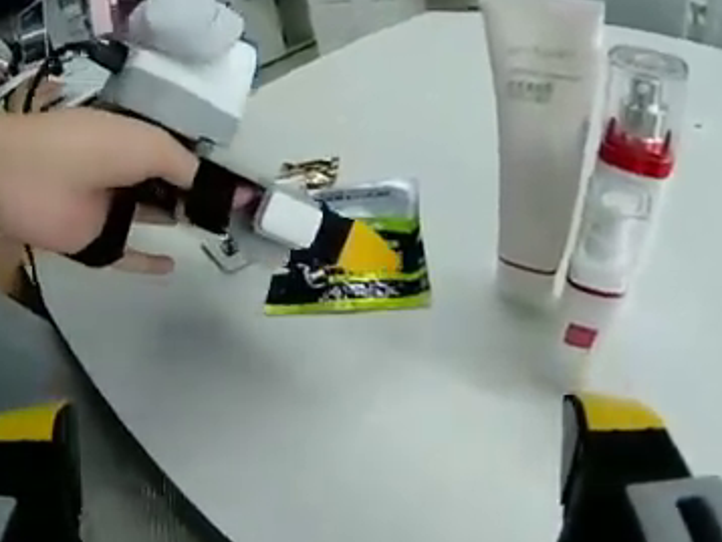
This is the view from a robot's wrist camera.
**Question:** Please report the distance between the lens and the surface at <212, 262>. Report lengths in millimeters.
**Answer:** 349

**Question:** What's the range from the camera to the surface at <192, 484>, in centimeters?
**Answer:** 20.3

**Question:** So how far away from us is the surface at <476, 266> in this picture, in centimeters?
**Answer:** 29.9

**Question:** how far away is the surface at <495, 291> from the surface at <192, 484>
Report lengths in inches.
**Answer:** 8.8

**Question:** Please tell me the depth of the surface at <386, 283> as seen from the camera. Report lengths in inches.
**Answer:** 11.8

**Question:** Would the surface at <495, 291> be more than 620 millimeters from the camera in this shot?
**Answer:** no

